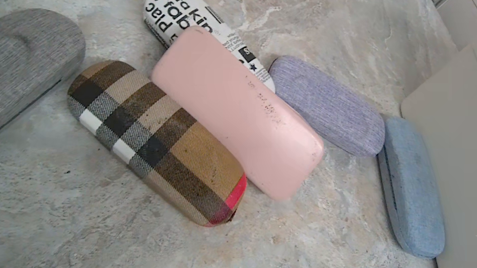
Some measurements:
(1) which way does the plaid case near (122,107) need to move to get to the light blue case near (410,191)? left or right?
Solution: Right
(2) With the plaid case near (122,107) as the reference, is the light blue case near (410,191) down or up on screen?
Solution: Down
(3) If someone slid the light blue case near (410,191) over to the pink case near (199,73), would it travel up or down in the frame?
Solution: Up
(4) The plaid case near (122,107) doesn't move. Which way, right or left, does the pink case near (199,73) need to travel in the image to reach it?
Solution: Left
